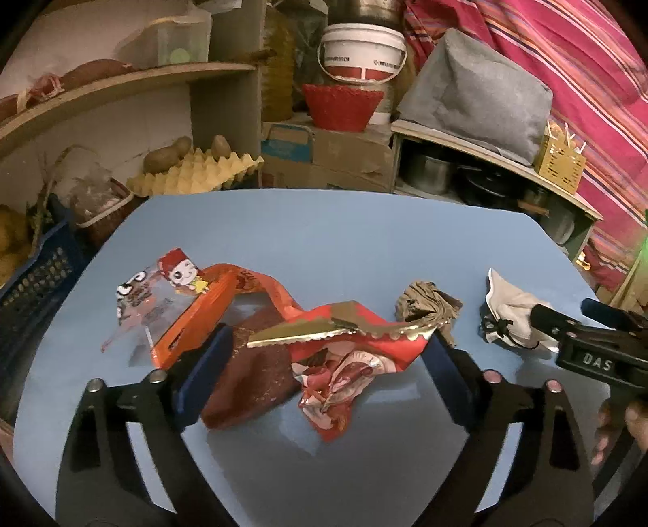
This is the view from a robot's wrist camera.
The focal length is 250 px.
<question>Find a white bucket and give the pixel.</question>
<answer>(365, 49)</answer>
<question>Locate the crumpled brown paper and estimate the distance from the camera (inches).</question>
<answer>(429, 304), 6.2 inches</answer>
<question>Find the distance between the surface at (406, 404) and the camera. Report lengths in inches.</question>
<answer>Approx. 5.4 inches.</answer>
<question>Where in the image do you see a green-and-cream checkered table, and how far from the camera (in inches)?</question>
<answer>I can't tell, because I don't see any green-and-cream checkered table.</answer>
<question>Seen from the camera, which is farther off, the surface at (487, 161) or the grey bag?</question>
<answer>The surface at (487, 161).</answer>
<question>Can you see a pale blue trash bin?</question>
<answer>No.</answer>
